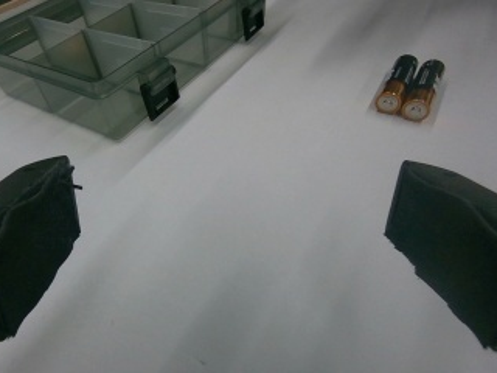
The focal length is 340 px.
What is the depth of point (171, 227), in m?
0.161
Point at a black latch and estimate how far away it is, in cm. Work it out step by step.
Position in the image: (159, 86)
Opposite edges: (152, 65), (167, 108)
Apparent size = √((167 - 152)² + (108 - 65)²) = 46 px
Physical size ≈ 2.8 cm
Depth = focal length × physical size / apparent size = 340 × 2.8 / 46 = 20.7 cm
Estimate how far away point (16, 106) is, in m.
0.250
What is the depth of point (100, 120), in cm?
20.0
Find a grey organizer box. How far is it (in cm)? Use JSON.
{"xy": [95, 58], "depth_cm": 23.7}
